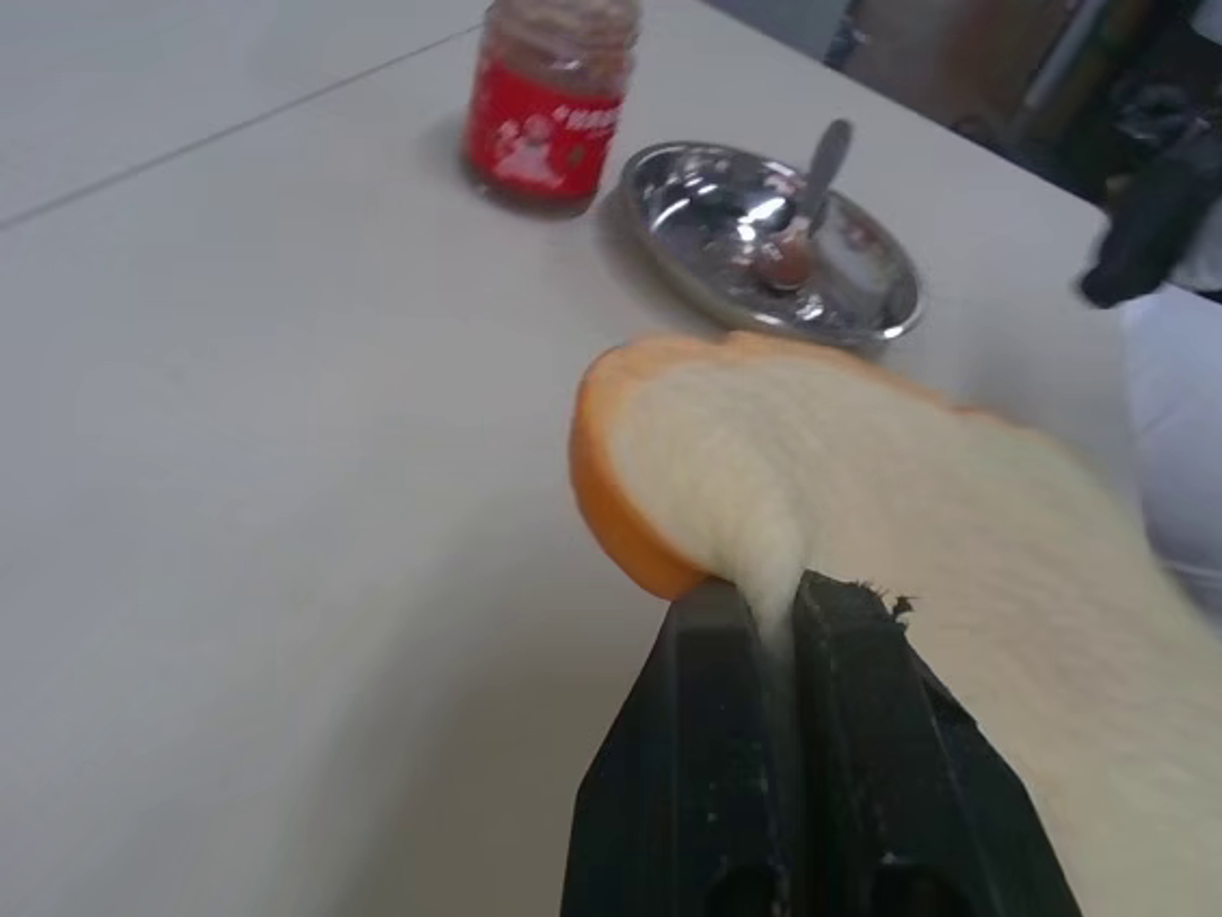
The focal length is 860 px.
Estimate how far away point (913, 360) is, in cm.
38.8
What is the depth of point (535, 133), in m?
0.317
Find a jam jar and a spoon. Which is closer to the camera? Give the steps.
Jam jar: pixel (554, 63), depth ≈ 30.3 cm
Spoon: pixel (786, 254), depth ≈ 37.5 cm
Comparison: 30.3 < 37.5
Answer: jam jar
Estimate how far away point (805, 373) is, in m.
0.139
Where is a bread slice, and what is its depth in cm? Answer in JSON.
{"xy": [747, 459], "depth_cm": 10.9}
